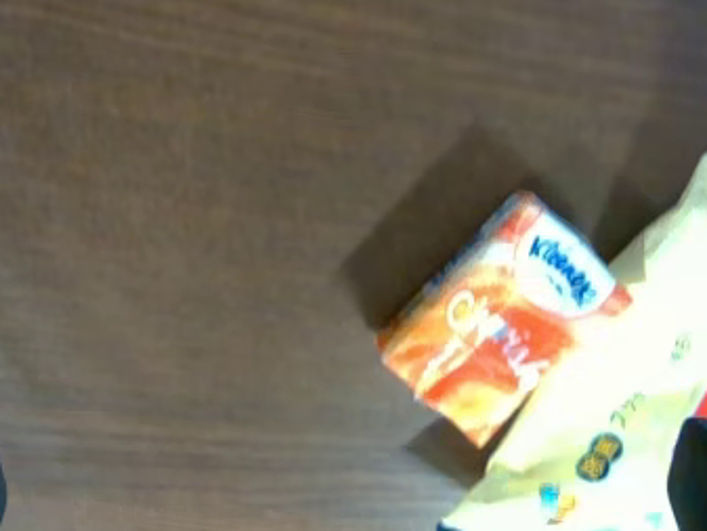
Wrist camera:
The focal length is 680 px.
Prompt: Check the distance from my fingertips to the small orange packet @ <481, 332>.
A: 14.0 cm B: 7.9 cm
Response: A

